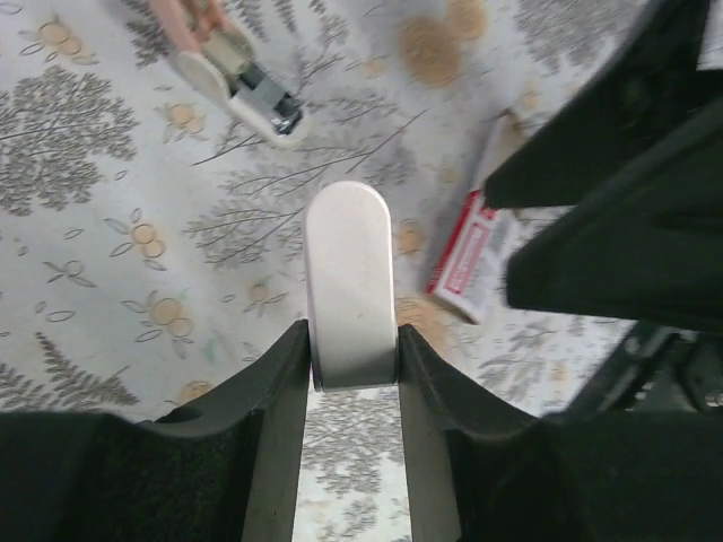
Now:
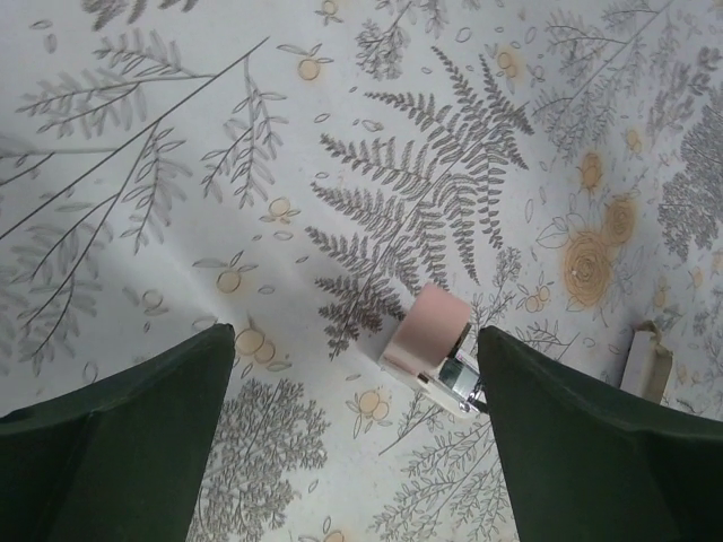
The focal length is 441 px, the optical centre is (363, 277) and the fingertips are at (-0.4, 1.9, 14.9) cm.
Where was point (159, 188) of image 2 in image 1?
out of view
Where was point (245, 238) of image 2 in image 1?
out of view
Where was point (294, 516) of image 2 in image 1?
[100, 197]
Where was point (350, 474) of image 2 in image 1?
[161, 175]
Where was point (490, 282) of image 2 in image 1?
[313, 41]
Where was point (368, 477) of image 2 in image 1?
[181, 183]
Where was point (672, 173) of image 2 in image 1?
out of view
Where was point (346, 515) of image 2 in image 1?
[157, 212]
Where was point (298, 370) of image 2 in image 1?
[105, 69]
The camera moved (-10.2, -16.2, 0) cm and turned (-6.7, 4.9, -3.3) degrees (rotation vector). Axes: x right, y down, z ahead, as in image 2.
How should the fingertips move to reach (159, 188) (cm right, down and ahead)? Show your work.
Match in image 1: out of view, so can't triangulate
Depth ≈ 15.0 cm
Right of the camera = (x - centre x) × depth / focal length = (159 - 363) × 15.0 / 441 = -6.9 cm
Down from the camera = (y - centre y) × depth / focal length = (188 - 277) × 15.0 / 441 = -3.0 cm
Offset = (right, down, depth) - fingertips = (-6.9, -3.0, 15.0) - (-0.4, 1.9, 14.9) = (-6.5, -4.9, 0.1) cm
Would the fingertips close on that exact spot? no
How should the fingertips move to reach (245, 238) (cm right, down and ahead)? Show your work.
Match in image 1: out of view, so can't triangulate
Depth ≈ 16.4 cm
Right of the camera = (x - centre x) × depth / focal length = (245 - 363) × 16.4 / 441 = -4.4 cm
Down from the camera = (y - centre y) × depth / focal length = (238 - 277) × 16.4 / 441 = -1.5 cm
Offset = (right, down, depth) - fingertips = (-4.4, -1.5, 16.4) - (-0.4, 1.9, 14.9) = (-4.0, -3.4, 1.5) cm
Would the fingertips close on that exact spot? no
